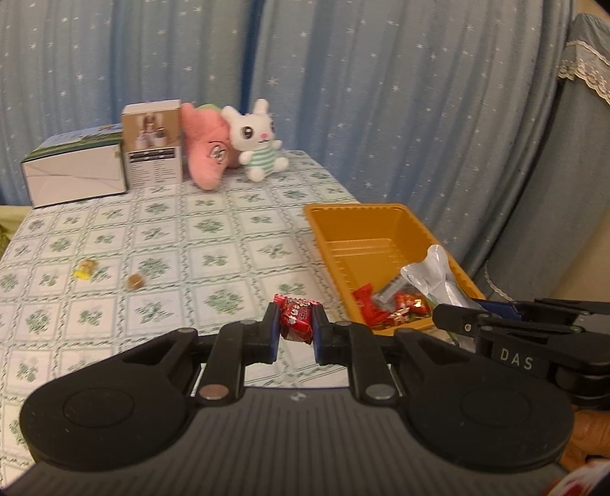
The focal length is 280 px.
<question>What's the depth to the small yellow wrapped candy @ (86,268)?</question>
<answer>about 373 mm</answer>
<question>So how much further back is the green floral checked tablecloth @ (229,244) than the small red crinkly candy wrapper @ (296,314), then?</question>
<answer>about 343 mm</answer>
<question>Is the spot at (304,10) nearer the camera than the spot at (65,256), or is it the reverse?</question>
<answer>the spot at (65,256)</answer>
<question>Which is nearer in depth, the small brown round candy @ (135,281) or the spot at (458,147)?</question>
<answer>the small brown round candy @ (135,281)</answer>
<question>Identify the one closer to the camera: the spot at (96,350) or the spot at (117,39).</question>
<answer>the spot at (96,350)</answer>
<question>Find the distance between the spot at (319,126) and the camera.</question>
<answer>about 920 mm</answer>
